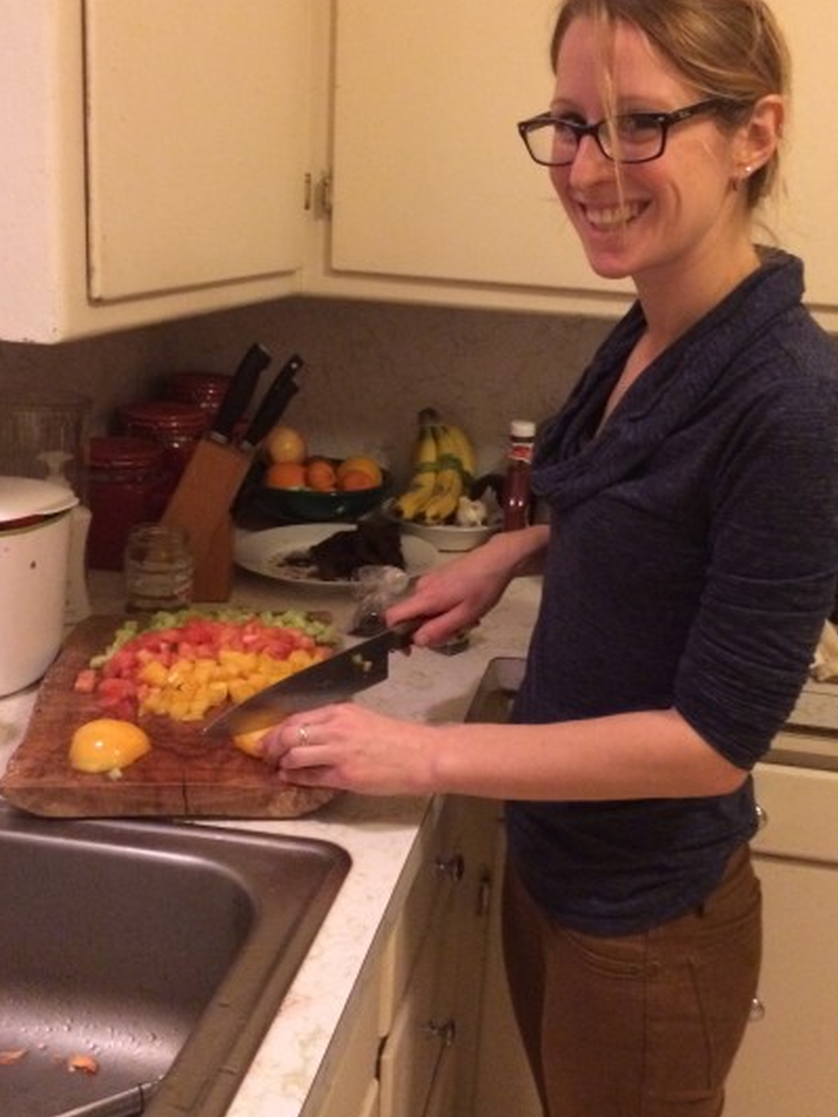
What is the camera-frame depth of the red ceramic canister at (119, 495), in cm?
149.0
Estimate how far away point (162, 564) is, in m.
1.320
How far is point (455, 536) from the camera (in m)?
1.719
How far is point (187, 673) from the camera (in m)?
1.105
